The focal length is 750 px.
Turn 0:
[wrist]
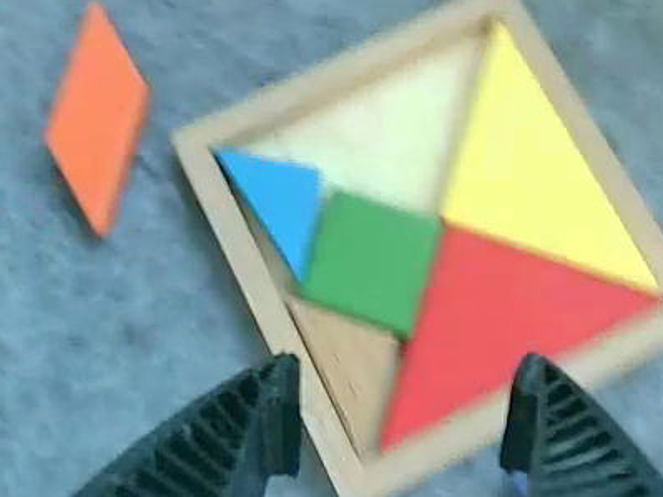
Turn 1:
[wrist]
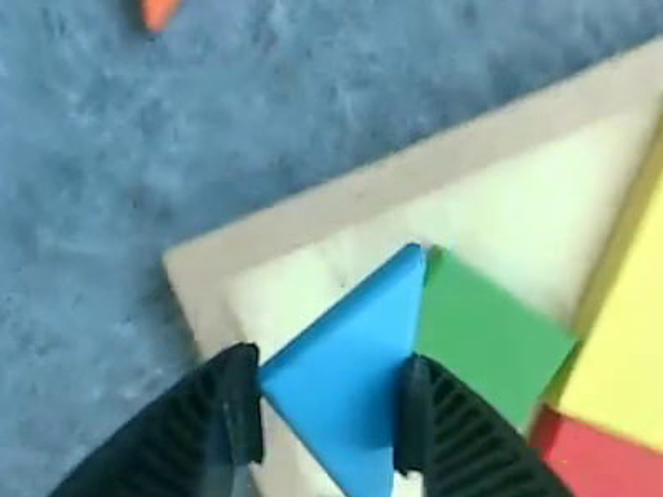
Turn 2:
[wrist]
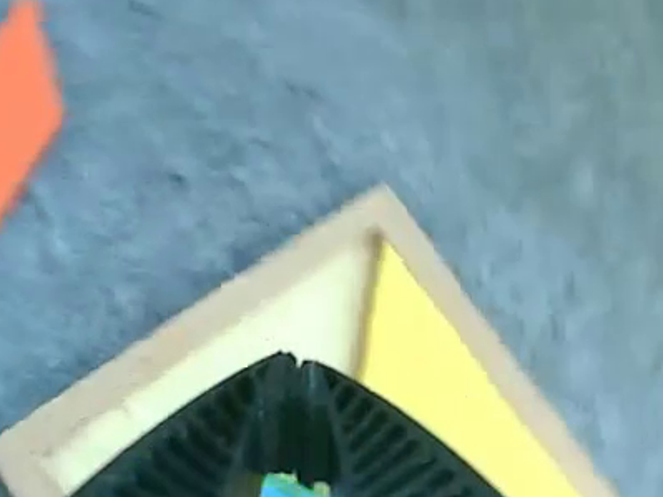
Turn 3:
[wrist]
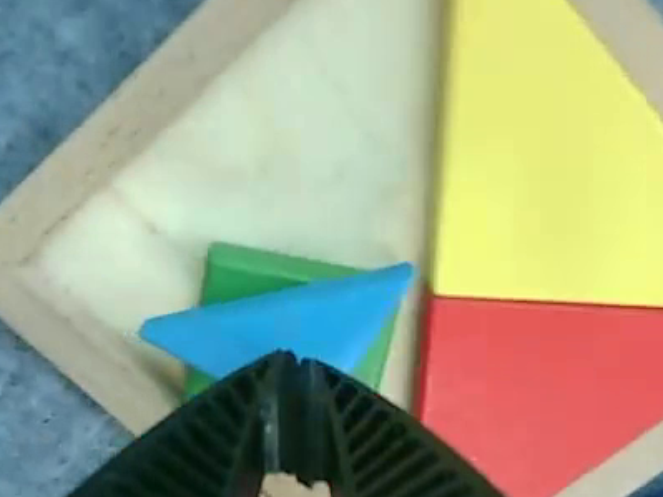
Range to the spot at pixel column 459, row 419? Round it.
around 14 centimetres
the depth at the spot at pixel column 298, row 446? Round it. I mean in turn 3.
around 12 centimetres
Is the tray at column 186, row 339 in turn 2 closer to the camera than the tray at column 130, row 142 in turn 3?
nope
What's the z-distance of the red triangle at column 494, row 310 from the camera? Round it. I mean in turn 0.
around 22 centimetres
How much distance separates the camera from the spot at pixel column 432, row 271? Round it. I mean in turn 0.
around 22 centimetres
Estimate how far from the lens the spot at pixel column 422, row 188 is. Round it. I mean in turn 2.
around 22 centimetres
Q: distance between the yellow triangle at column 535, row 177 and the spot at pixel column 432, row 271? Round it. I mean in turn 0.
around 4 centimetres
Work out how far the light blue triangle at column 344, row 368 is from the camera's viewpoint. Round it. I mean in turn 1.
around 12 centimetres
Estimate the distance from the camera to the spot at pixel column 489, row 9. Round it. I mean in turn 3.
around 12 centimetres
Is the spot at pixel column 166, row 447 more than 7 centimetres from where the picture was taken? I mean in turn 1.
yep
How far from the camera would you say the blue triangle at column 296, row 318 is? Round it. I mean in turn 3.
around 13 centimetres
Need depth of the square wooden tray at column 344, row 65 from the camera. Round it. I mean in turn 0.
around 24 centimetres
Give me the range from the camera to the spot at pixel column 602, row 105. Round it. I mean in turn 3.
around 12 centimetres
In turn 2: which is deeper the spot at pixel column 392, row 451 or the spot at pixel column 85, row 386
the spot at pixel column 85, row 386
